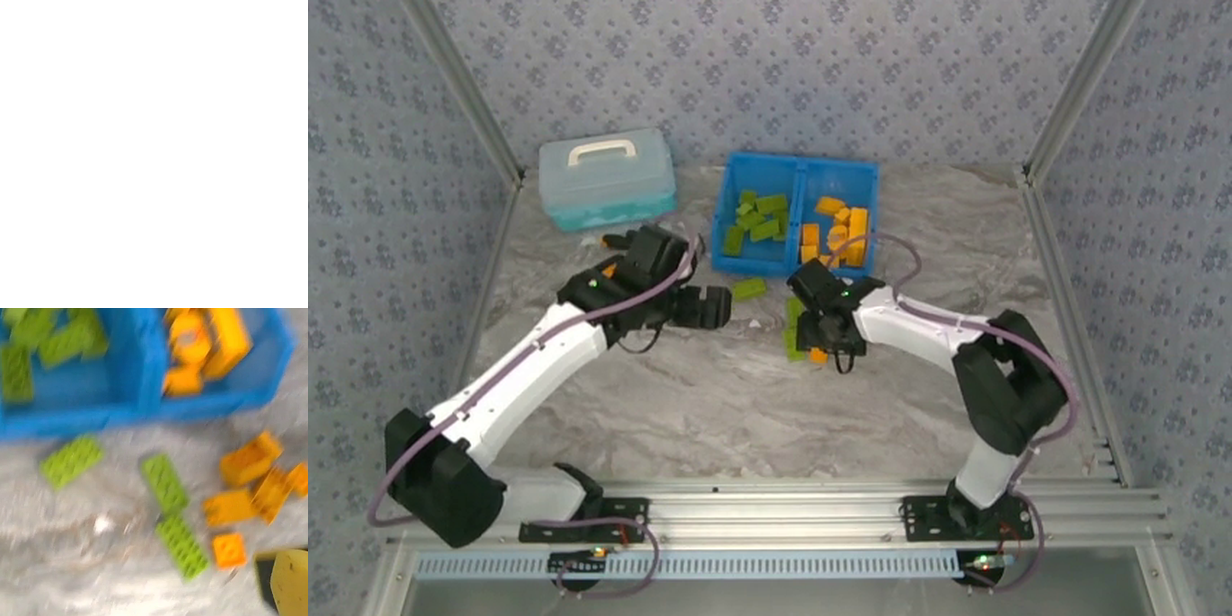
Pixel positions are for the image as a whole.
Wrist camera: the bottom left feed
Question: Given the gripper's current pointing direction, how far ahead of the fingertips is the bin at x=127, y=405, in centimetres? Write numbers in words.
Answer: twenty-seven centimetres

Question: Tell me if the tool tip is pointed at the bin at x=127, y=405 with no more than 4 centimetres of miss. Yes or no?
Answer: no

